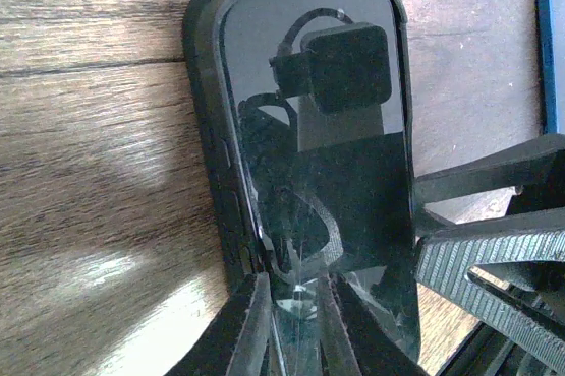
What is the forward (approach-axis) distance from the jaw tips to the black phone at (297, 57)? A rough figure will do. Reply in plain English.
I'd say 1 in.
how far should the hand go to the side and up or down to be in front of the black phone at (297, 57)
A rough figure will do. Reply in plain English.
Shift 0 in right and 2 in up.
